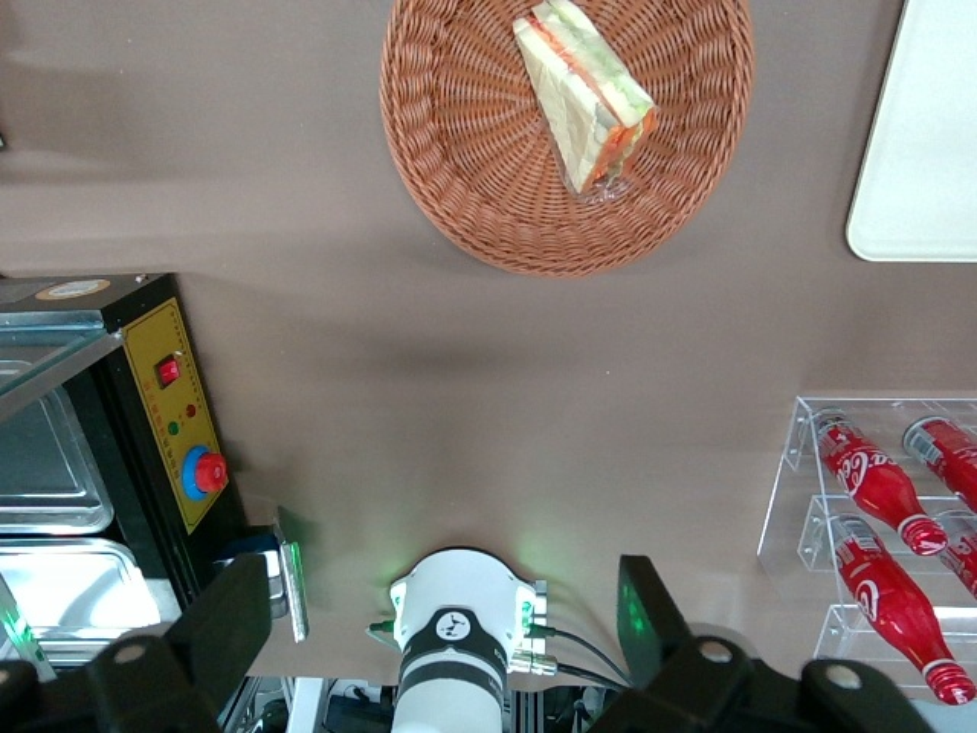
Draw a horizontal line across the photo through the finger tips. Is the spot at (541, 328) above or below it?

The spot at (541, 328) appears above the finger tips in the photo.

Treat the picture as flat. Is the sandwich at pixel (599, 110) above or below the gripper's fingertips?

In the picture, the sandwich at pixel (599, 110) is above the gripper's fingertips.

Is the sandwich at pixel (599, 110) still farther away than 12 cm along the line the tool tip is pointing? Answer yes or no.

yes

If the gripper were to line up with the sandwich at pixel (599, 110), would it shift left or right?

Confirmed: right.

